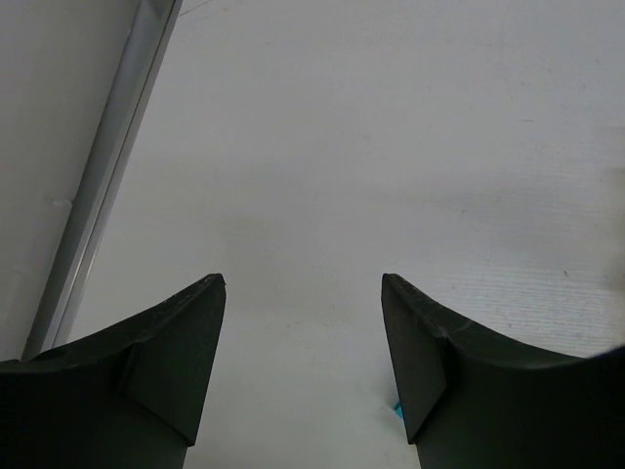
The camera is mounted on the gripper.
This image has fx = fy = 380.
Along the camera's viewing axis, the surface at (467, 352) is 7 cm out.
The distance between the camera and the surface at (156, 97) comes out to 43 cm.
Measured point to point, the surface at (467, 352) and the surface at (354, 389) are 24 cm apart.
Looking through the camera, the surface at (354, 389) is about 29 cm away.
